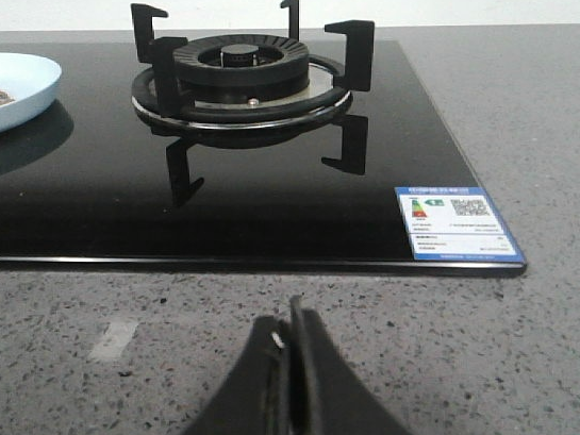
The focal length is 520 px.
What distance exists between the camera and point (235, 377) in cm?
8.6

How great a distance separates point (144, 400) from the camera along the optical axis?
0.17 meters

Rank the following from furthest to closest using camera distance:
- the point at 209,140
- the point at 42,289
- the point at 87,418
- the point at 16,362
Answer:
the point at 209,140
the point at 42,289
the point at 16,362
the point at 87,418

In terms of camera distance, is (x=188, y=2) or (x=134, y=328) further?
(x=188, y=2)

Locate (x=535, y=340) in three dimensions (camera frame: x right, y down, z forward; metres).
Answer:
(0.090, 0.045, 0.196)

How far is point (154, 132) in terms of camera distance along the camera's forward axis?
1.173 ft

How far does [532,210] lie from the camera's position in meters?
0.28

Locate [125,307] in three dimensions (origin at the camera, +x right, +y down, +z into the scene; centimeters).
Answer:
(-6.7, 3.7, 21.2)

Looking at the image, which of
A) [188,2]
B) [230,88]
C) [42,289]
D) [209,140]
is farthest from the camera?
[188,2]

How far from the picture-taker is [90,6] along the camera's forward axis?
2.174ft

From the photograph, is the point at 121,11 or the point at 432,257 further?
the point at 121,11

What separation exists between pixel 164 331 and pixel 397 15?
0.59 m

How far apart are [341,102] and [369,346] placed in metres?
0.24

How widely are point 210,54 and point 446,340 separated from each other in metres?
0.32

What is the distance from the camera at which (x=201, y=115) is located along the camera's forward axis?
0.36m

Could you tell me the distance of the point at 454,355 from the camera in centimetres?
19.0

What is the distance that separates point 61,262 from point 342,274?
124 millimetres

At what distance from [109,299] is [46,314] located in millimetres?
24

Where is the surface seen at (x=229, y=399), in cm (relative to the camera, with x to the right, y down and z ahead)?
(-0.9, 2.7, 8.0)

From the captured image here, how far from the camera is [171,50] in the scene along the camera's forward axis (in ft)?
1.08

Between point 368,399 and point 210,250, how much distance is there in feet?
0.54

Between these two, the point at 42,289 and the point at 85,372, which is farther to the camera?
the point at 42,289

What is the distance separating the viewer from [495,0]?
660mm
